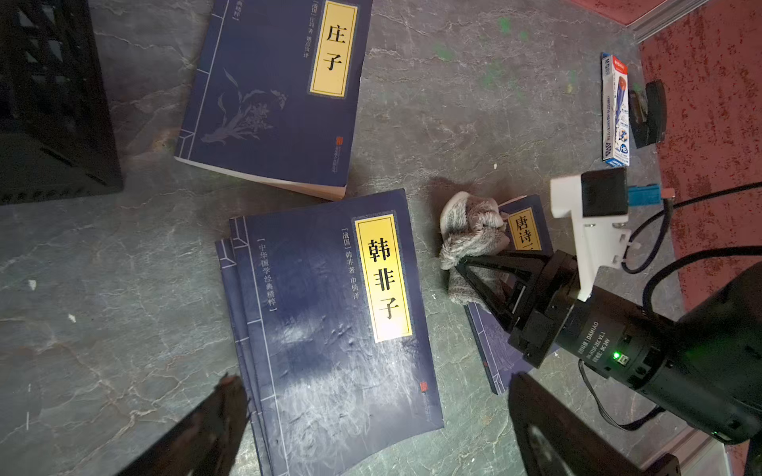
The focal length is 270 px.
my fingertips and the fuzzy grey cloth at (472, 225): how far apart? [cm] Leave out the unit.
Answer:
20.5
whats the distance to the book at (268, 123) from the gripper fingers
[cm] Leave out the unit.
Answer:
21.0
With 6 centimetres more along my pointing direction, would I still be short of the yellow title label at (377, 232)?
Answer:
Yes.
